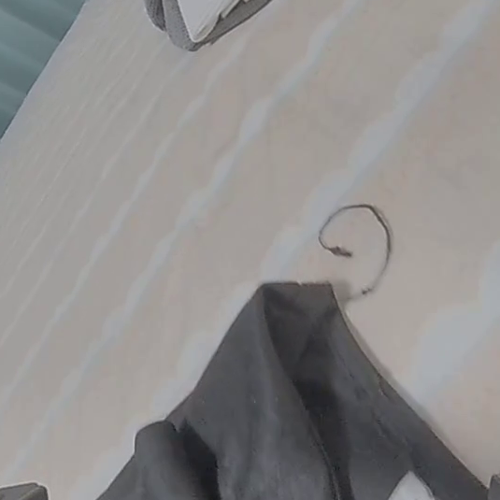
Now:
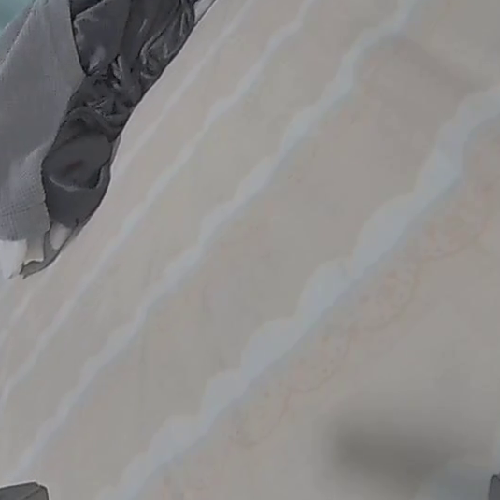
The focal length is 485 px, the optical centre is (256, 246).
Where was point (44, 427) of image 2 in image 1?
[412, 75]
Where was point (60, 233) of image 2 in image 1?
out of view
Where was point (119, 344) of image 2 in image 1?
out of view
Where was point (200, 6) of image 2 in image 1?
out of view
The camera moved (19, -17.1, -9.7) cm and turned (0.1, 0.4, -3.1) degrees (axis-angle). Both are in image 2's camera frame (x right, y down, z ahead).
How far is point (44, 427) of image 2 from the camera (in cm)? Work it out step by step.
In image 1: (412, 75)
Lens distortion: too large to triangulate
Estimated depth ≈ 27.1 cm
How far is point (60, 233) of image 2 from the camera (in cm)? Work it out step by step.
In image 1: out of view, so can't triangulate
Estimated depth ≈ 37.3 cm
